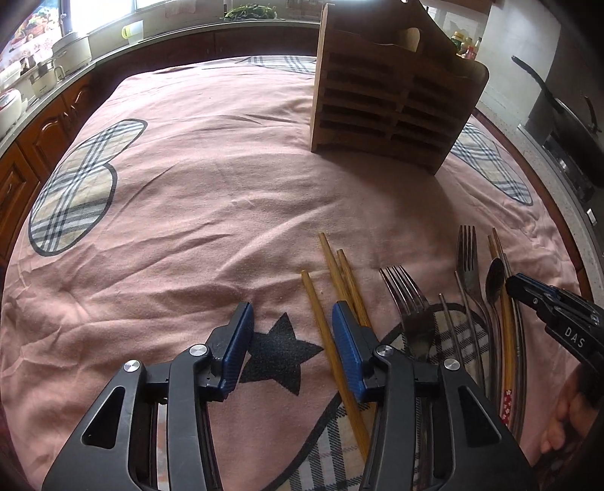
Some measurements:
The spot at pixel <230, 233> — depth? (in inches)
5.8

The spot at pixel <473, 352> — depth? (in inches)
4.5

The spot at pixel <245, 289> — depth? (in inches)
5.0

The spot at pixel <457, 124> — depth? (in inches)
6.1

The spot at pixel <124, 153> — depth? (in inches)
7.3

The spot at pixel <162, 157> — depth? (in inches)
7.2

